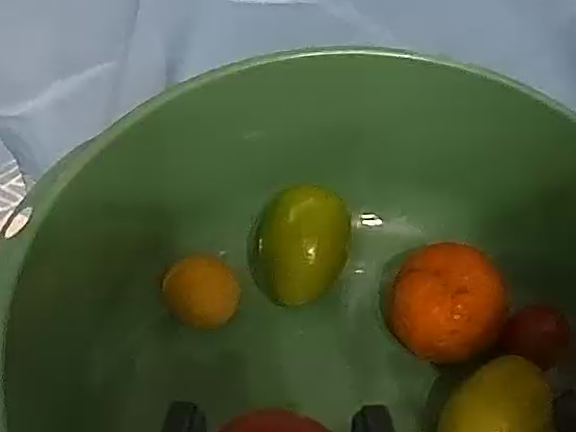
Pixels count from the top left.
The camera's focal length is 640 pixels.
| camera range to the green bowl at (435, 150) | 22.6 cm |
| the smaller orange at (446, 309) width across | 4.0 cm |
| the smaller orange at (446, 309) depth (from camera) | 20.3 cm |
